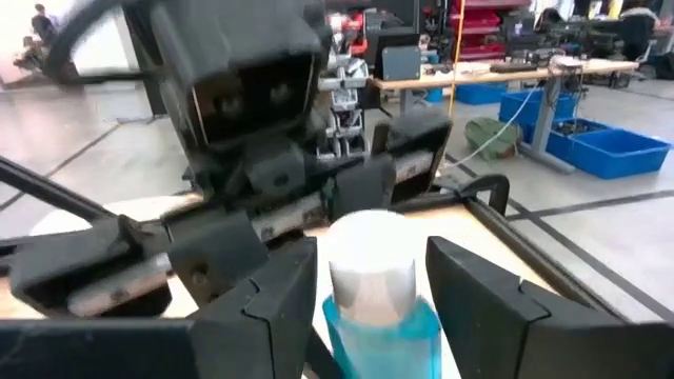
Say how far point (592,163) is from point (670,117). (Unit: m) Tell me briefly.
~1.579 m
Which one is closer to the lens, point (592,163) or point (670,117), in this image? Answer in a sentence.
Pretty sure it's point (592,163).
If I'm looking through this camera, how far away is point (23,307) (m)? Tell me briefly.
Roughly 0.408 m from the viewpoint.
